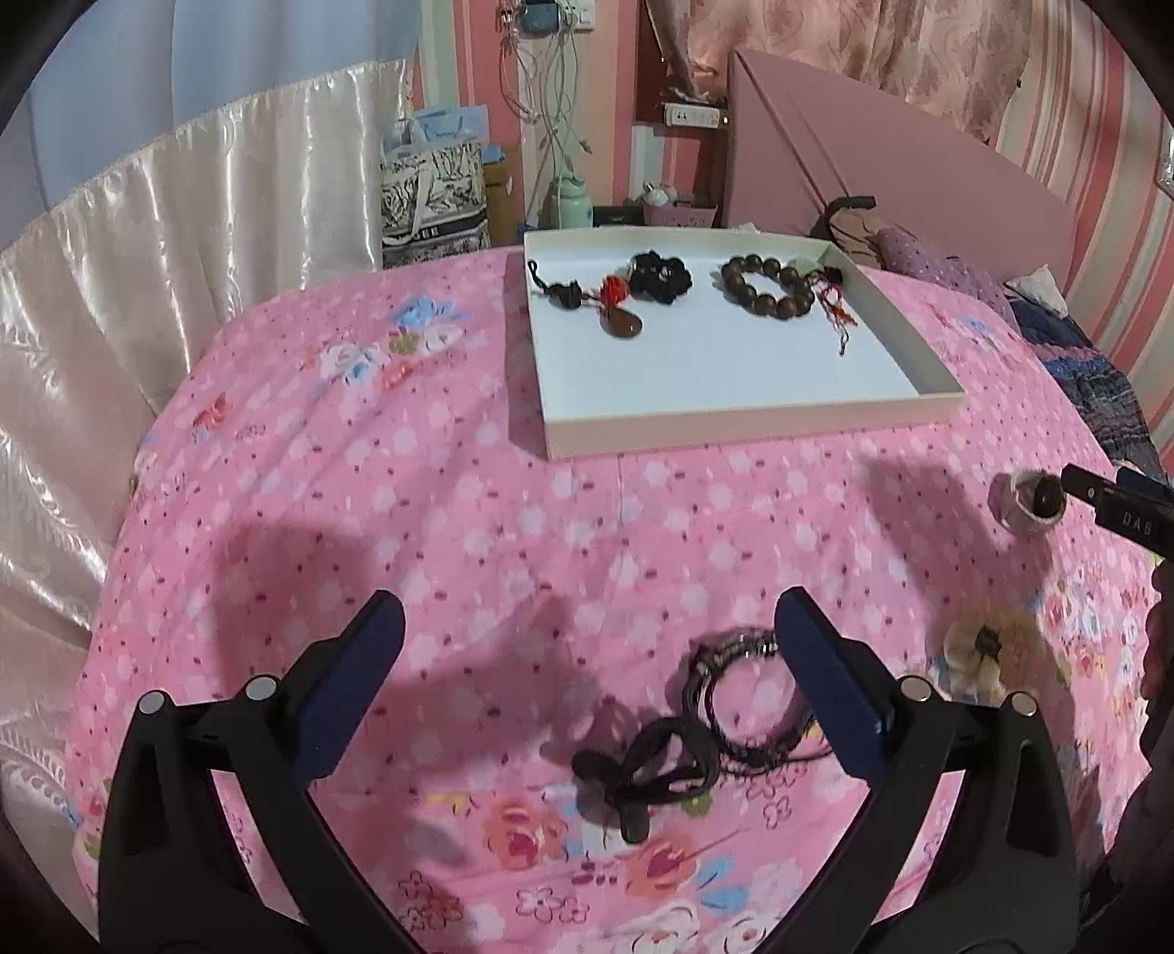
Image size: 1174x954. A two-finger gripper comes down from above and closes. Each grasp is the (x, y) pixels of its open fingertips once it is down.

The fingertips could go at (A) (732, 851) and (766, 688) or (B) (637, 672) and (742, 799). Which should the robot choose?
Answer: B

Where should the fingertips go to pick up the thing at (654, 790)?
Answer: [[619, 861], [669, 696]]

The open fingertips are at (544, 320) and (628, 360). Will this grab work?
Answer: No

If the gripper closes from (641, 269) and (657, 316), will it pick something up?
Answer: No

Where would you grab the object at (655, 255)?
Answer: [[616, 272], [692, 304]]

